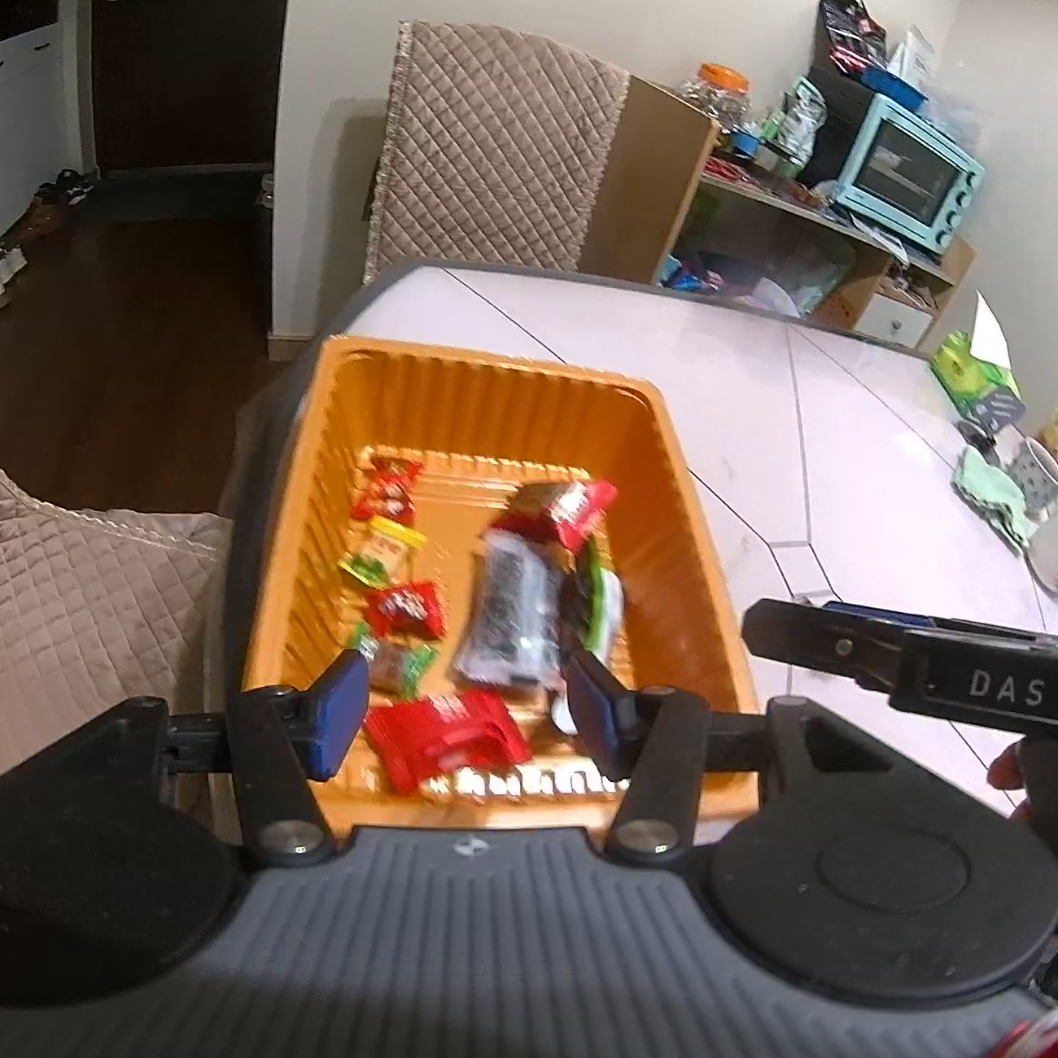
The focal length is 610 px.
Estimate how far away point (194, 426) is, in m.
1.338
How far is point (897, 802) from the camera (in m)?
0.055
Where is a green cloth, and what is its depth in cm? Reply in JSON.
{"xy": [991, 493], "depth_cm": 49.9}
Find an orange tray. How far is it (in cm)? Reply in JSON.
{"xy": [682, 505], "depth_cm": 31.5}
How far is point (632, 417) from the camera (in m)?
0.378
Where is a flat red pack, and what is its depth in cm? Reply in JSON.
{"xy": [446, 733], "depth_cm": 24.9}
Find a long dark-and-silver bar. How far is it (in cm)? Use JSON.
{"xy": [509, 611], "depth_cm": 29.9}
